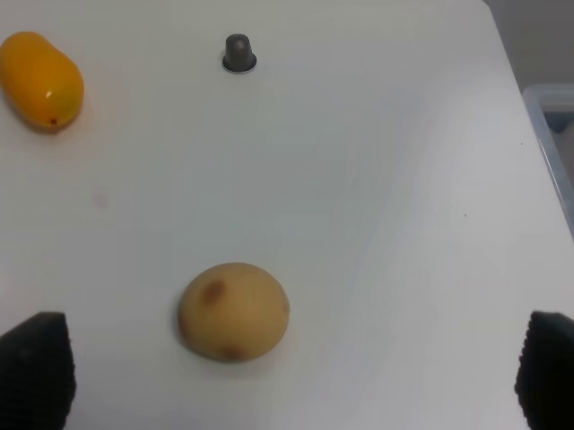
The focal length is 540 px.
Is the potato more than 18 cm in width? Answer: no
